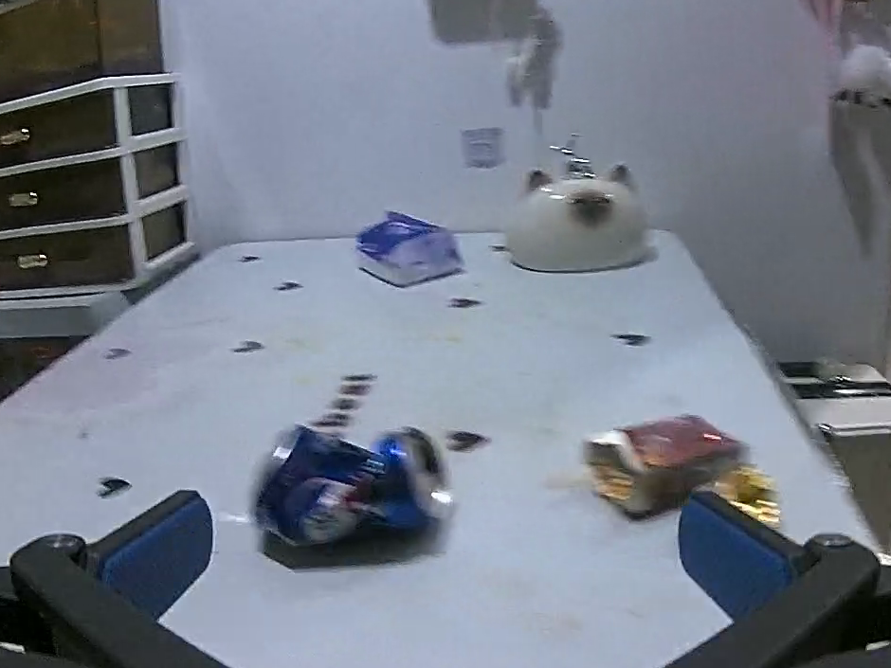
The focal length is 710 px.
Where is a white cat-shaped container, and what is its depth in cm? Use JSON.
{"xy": [579, 225], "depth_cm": 81.0}
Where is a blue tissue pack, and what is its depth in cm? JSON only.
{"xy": [408, 248], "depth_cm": 81.6}
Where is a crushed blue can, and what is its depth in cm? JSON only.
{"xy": [351, 484], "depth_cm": 36.6}
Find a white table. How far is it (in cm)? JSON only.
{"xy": [495, 600], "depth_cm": 33.8}
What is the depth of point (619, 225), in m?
0.816
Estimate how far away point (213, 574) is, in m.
0.363
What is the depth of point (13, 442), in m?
0.511
